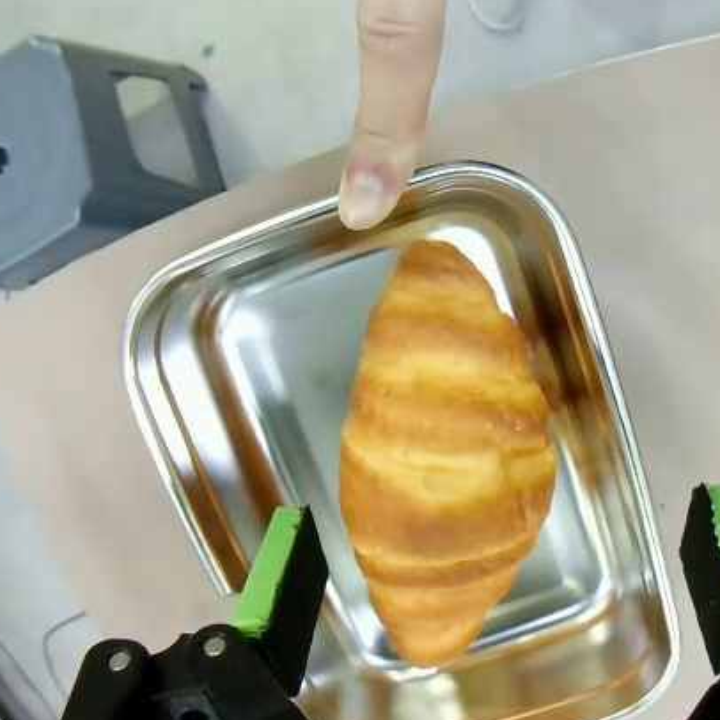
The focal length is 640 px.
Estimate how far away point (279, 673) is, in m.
0.101
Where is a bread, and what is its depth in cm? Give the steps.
Location: (440, 451)
Opposite edges: (343, 432), (553, 484)
Size in the image = sqrt((553 - 343)^2 + (484 - 432)^2) = 216 px
Real size: about 6.4 cm
Distance from the camera = focal length * real size / size in the image = 640 * 6.4 / 216 = 19.0 cm
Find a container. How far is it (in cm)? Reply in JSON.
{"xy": [614, 438], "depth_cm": 17.2}
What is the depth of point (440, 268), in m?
0.185
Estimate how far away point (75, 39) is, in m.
1.024
